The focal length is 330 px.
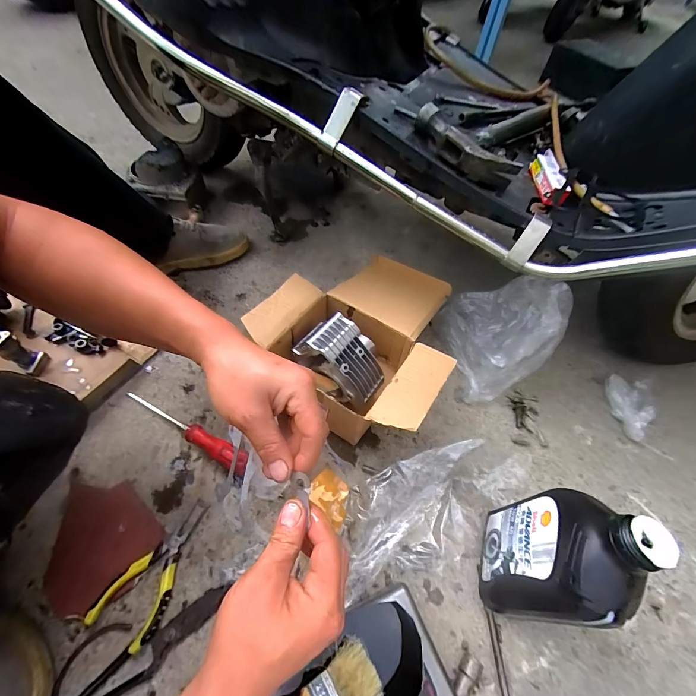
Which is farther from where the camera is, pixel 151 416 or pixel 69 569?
pixel 151 416

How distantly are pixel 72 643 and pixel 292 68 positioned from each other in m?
0.74

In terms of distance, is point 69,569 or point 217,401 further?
point 69,569

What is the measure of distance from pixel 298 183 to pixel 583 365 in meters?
0.83

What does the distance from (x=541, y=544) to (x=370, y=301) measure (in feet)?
1.29

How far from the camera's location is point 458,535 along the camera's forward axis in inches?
17.87

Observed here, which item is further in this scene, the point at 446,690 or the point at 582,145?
the point at 582,145

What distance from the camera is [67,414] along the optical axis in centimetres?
31.2

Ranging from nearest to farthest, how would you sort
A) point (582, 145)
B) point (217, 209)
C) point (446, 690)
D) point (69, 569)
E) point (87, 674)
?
point (446, 690), point (87, 674), point (69, 569), point (582, 145), point (217, 209)

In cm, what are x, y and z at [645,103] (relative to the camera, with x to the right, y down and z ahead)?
(34.7, -28.6, 38.9)

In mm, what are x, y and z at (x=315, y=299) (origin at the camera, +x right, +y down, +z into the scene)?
(-52, -77, 533)

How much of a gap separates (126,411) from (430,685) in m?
0.54

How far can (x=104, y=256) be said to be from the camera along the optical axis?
0.29 meters

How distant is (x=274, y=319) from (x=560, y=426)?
0.49 meters

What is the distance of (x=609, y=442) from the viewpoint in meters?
0.54

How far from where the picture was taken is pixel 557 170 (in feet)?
1.50

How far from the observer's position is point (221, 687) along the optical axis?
0.20 meters

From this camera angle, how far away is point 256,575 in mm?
226

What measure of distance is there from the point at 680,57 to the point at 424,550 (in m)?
0.65

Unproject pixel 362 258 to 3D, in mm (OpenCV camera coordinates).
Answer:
(32, -201, 745)

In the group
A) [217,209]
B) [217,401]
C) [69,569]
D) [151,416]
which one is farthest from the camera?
[217,209]

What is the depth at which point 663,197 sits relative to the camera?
15.54 inches

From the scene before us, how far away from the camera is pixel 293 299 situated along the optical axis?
1.731ft
